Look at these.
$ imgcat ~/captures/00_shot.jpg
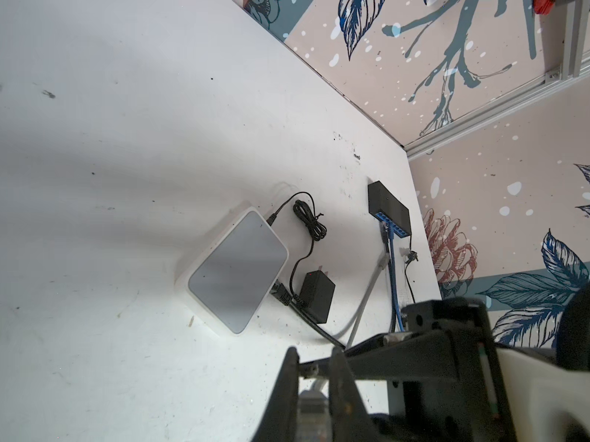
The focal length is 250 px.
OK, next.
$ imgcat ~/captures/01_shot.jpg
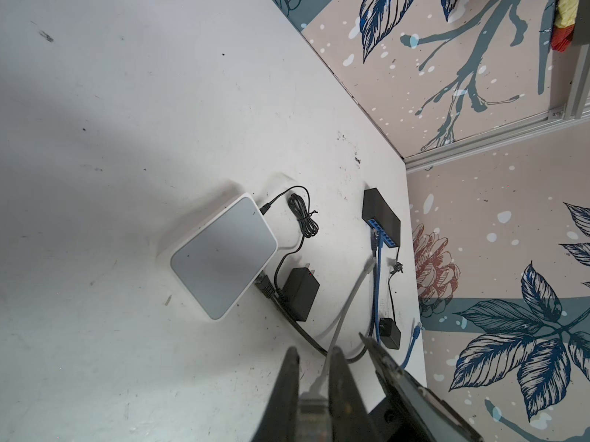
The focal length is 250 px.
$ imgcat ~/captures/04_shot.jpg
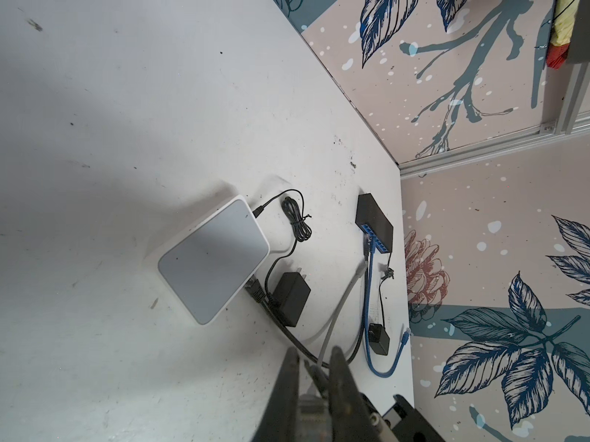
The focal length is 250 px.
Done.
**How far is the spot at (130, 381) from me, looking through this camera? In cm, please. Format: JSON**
{"estimate_cm": 18.8}

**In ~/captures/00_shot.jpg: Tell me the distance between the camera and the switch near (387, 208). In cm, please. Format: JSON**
{"estimate_cm": 50.6}

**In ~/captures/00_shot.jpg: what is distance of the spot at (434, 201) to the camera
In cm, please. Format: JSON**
{"estimate_cm": 77.8}

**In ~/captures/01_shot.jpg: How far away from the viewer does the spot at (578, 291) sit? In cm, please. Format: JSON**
{"estimate_cm": 51.5}

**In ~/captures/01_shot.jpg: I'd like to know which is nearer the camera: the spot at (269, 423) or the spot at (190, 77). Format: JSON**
{"estimate": "spot at (269, 423)"}

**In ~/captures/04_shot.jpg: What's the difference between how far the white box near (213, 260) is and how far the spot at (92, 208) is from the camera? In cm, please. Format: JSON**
{"estimate_cm": 4.0}

